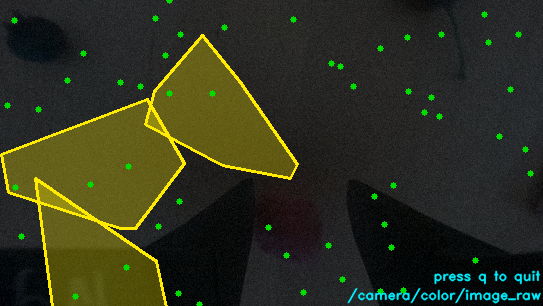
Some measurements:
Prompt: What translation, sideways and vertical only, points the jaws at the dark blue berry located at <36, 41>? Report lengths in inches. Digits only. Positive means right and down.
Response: -3.3, -2.3

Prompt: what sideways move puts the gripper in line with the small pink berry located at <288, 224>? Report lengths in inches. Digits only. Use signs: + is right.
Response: -0.2

